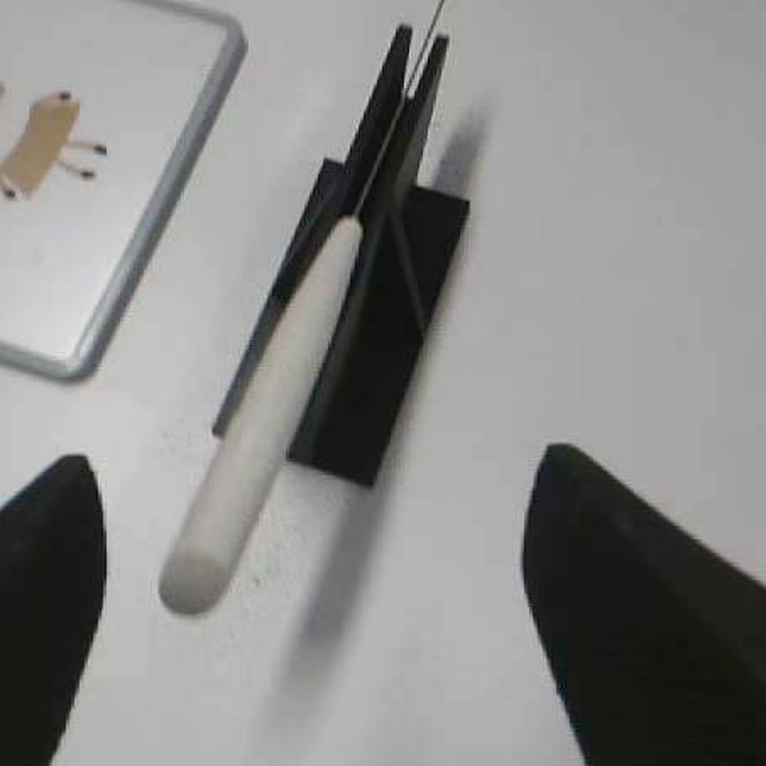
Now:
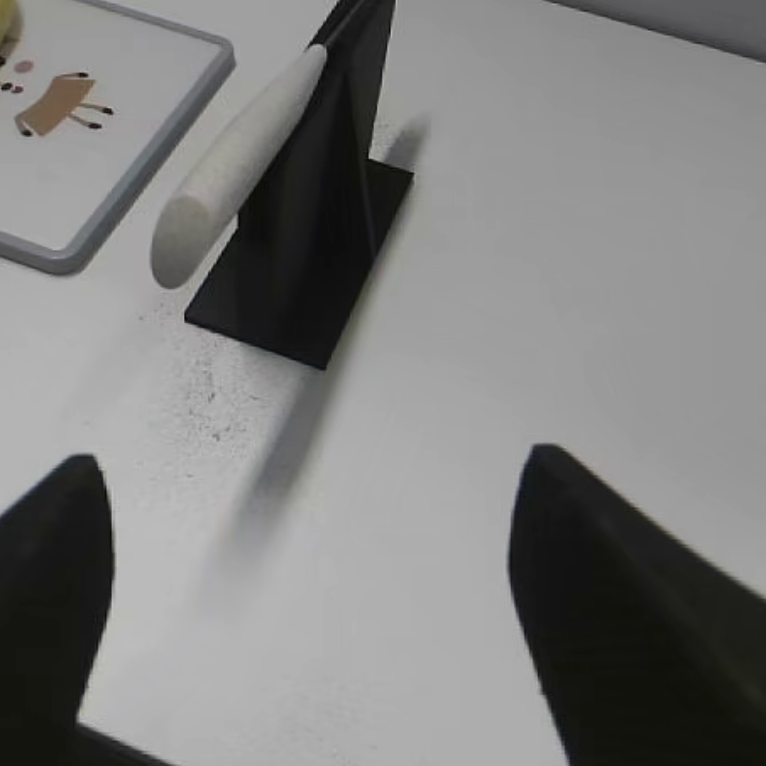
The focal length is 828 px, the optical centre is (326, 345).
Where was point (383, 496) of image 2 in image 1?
[437, 643]
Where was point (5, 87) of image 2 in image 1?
out of view
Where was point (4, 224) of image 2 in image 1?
[1, 328]
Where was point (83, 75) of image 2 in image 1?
[65, 96]
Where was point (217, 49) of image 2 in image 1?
[223, 35]
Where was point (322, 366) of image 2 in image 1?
[369, 482]
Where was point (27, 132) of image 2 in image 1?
[10, 193]
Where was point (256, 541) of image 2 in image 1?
[307, 708]
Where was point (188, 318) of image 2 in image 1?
[218, 432]
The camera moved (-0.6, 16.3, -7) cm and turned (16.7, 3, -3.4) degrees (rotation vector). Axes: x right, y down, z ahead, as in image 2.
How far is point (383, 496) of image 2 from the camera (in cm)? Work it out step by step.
Match in image 1: (437, 643)
Lens distortion: small
Without the rotation = (437, 643) rotated by (-16.7, -3, 3.4) degrees = (379, 961)
Parallax in y = 961 - 496 = 465 px
Pixels from centre = 961 - 345 = 616 px
Depth = (focal length × move down - pixels from centre × move ahead) / parallax = (828 × 16.3 - 616 × (-7)) / 465 = (13496.4 - (-4312)) / 465 = 17808.4 / 465 = 38.3 cm
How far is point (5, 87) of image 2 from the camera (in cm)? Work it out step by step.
Match in image 1: out of view, so can't triangulate
Depth ≈ 51.7 cm
